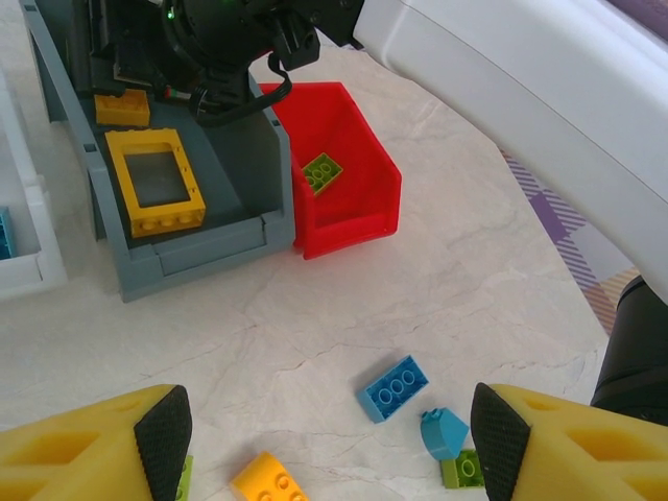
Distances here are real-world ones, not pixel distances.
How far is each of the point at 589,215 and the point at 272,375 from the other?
0.278 m

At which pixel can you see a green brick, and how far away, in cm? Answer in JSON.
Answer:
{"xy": [459, 470], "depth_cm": 35.9}

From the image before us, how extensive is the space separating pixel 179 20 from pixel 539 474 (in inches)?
10.39

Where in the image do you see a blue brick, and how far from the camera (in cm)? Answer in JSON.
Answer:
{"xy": [395, 387], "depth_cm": 38.1}

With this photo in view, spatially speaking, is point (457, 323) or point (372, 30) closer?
point (372, 30)

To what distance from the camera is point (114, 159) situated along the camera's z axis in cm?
36.0

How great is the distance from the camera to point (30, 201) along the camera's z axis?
0.895 ft

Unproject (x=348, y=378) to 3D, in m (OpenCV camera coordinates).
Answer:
(0.019, 0.118, 0.383)

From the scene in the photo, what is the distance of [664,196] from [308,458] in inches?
11.90

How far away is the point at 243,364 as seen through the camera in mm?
352

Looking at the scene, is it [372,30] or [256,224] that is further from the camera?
[256,224]

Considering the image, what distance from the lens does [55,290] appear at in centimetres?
32.4

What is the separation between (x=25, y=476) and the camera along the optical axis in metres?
0.056

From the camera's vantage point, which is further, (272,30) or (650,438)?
(272,30)

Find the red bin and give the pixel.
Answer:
[361,214]

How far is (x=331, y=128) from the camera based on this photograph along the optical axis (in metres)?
0.489

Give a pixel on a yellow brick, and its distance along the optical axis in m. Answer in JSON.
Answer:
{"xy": [272, 480], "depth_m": 0.283}

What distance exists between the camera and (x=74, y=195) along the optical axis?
1.204ft

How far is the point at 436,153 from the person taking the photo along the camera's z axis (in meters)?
0.607

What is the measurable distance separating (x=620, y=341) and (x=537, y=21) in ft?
0.474

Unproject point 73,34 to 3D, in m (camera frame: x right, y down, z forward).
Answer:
(-0.171, -0.146, 0.273)
